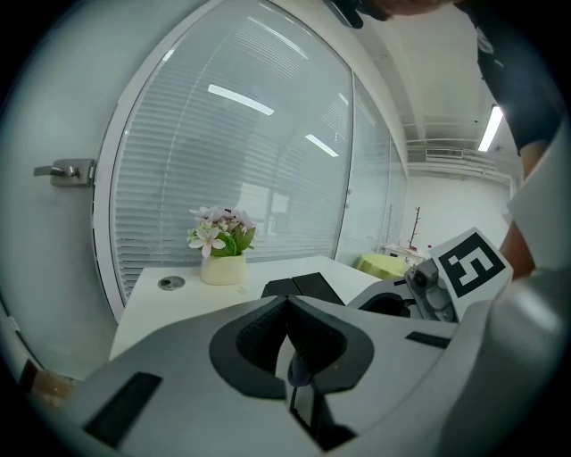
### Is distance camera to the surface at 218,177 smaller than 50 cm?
yes

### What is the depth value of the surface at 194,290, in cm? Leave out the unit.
26.1

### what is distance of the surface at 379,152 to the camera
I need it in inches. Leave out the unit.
43.0

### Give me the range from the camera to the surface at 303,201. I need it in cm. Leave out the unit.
61.0

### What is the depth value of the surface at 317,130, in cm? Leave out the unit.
57.8

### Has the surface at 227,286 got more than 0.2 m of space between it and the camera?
yes

